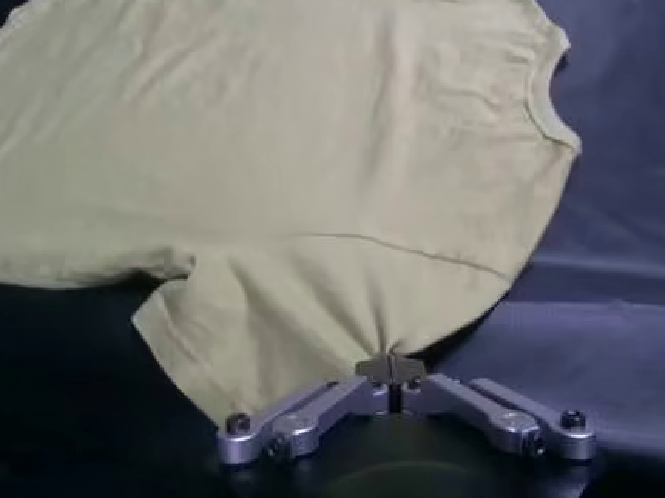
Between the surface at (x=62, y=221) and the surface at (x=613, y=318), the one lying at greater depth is the surface at (x=62, y=221).
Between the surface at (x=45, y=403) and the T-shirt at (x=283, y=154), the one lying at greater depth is the T-shirt at (x=283, y=154).
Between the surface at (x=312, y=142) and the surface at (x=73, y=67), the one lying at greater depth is the surface at (x=73, y=67).
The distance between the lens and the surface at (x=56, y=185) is 38 centimetres.
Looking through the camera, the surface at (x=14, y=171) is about 39 centimetres away.
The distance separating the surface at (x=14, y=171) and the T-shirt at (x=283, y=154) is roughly 20 centimetres.
